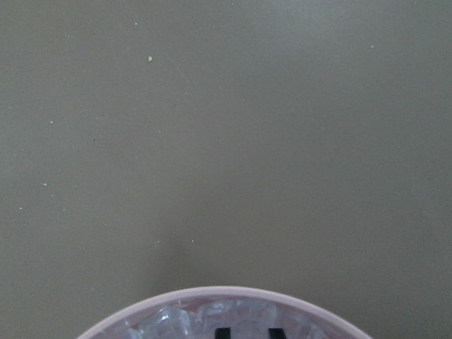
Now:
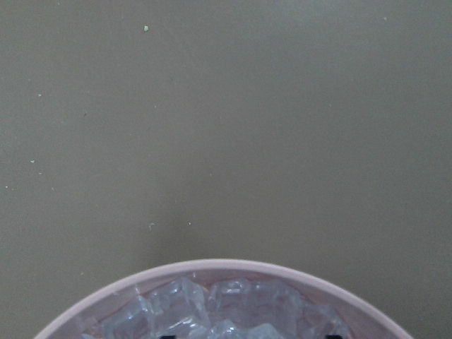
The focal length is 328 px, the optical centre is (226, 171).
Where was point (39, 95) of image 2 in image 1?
[51, 122]
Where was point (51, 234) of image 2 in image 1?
[62, 253]
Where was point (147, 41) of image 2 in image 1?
[151, 70]
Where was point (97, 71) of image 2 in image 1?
[105, 99]
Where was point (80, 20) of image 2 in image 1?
[88, 51]
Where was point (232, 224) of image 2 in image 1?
[232, 241]
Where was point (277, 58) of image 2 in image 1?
[272, 85]
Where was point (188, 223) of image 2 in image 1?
[191, 241]
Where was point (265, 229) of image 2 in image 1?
[263, 246]
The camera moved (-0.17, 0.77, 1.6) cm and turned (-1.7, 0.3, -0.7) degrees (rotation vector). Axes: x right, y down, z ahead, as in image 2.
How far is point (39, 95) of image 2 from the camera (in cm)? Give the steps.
In image 1: (51, 122)
Lens distortion: small
Without the rotation = (51, 122) rotated by (1.7, -0.3, 0.7) degrees = (49, 110)
Disparity in y = 110 - 95 = 15 px
Pixels from centre = 110 - 171 = -61 px
Depth = (focal length * move down - pixels from centre * move ahead) / disparity = (328 * 0.77 - (-61) * 1.6) / 15 = (252.56 - (-97.6)) / 15 = 350.16 / 15 = 23.3 cm
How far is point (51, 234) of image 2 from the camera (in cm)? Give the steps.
In image 1: (62, 253)
Lens distortion: small
Without the rotation = (62, 253) rotated by (1.7, -0.3, 0.7) degrees = (60, 241)
Disparity in x = 60 - 51 = 9 px, too small to triangulate
Estimated depth ≈ 22.5 cm
